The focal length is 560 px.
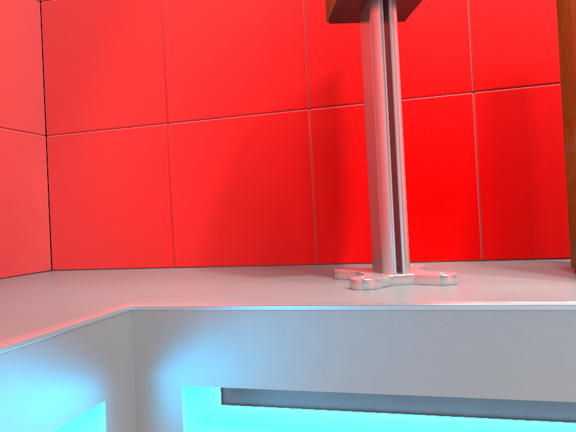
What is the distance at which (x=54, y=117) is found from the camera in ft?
6.71

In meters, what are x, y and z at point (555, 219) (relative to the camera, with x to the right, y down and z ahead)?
(0.76, 0.01, 1.62)

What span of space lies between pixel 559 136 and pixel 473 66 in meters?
0.32

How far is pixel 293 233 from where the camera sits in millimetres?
1817

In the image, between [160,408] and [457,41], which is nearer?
[160,408]

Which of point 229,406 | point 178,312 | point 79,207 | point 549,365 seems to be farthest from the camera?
point 79,207

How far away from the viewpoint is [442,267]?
5.08 ft

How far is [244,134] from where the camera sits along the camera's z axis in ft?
6.09

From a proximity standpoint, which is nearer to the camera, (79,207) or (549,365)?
(549,365)

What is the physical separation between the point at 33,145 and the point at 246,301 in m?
1.30

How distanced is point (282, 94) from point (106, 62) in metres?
0.67

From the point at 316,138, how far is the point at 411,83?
0.34 meters

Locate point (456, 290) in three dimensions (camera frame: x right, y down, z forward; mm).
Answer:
(331, 145, 1111)

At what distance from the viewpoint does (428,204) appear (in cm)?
171

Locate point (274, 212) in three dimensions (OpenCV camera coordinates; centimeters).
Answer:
(-4, -1, 183)

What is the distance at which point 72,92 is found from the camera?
203cm

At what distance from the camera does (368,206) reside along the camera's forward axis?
1.75 metres

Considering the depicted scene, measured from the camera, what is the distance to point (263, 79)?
184 centimetres

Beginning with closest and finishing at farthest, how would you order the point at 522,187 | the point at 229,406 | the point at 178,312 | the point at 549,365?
the point at 549,365 < the point at 178,312 < the point at 229,406 < the point at 522,187

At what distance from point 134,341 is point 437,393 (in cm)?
57

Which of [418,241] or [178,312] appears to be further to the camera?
[418,241]

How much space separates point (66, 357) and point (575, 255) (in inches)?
42.3

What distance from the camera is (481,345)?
92 centimetres
